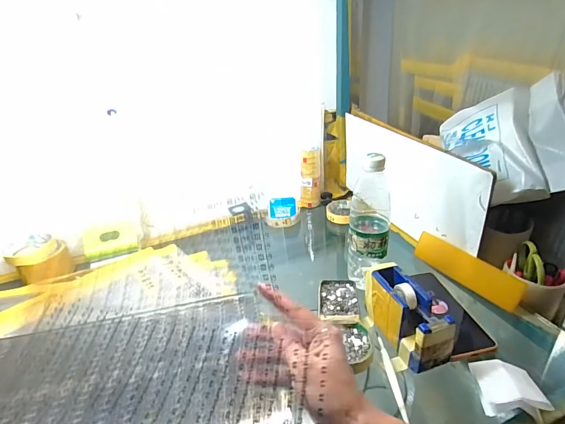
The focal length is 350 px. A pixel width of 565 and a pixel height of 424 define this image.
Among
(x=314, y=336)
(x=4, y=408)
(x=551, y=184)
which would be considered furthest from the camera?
(x=551, y=184)

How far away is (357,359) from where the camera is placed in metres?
0.457

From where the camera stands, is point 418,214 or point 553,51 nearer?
point 553,51

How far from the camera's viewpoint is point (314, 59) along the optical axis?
3.194 feet

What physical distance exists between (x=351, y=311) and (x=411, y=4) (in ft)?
2.338

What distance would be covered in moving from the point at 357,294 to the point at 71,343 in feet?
1.331

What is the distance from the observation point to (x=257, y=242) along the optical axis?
1.109ft

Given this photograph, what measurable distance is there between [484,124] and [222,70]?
2.170 ft

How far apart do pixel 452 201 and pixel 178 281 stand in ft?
1.657

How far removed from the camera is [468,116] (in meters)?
0.632

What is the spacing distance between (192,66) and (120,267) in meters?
0.549

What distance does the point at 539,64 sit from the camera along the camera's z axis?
530 mm

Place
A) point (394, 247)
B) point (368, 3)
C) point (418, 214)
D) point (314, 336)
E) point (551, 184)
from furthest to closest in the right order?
point (368, 3) → point (394, 247) → point (418, 214) → point (551, 184) → point (314, 336)

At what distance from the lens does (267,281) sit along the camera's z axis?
0.337 meters

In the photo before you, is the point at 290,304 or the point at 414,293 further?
the point at 414,293

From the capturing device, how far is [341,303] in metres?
0.550

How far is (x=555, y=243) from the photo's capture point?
22.05 inches

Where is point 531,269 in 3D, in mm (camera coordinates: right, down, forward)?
(392, 90, 549)

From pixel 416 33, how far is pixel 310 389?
2.705ft

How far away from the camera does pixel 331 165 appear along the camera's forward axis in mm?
954

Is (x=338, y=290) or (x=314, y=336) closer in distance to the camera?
(x=314, y=336)

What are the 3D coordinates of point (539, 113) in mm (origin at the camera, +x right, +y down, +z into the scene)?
(391, -150, 531)

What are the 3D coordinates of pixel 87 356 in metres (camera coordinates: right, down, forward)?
(-0.235, 0.174, 0.421)
